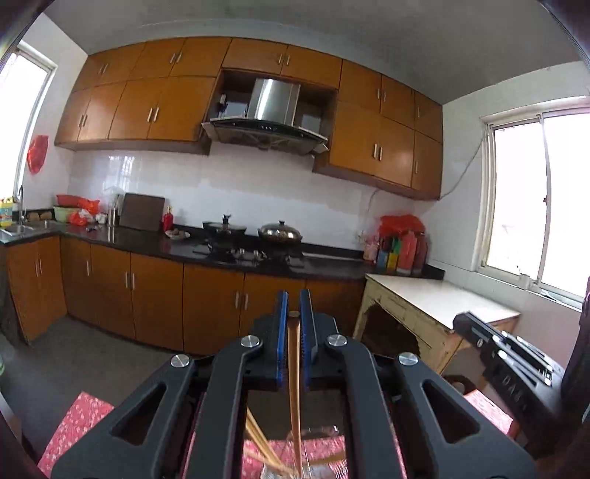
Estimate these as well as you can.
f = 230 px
Find the distance between the surface at (138, 237) and the surface at (308, 120).
A. 1.61 meters
B. 0.76 meters
A.
Can you tell if the surface at (308, 120) is closer to the camera than the surface at (433, 313)?
A. No
B. Yes
A.
Does the surface at (221, 69) sit beyond the 0.79 meters mark from the camera?
A. No
B. Yes
B.
Estimate how far the surface at (422, 292) lies from the surface at (369, 226) in the physical scene.
A. 0.62 meters
B. 0.96 meters
B.
What is the distance between the surface at (433, 313) and the surface at (221, 69), measured point to point?
A. 0.88 meters
B. 4.08 meters
C. 8.75 meters
D. 1.90 meters
D.
Farther one, the surface at (138, 237) or the surface at (369, 226)?
A. the surface at (138, 237)
B. the surface at (369, 226)
B.
What's the depth to the surface at (244, 265)?
A. 2.25 meters
B. 4.05 meters
C. 1.25 meters
D. 0.70 meters
C.
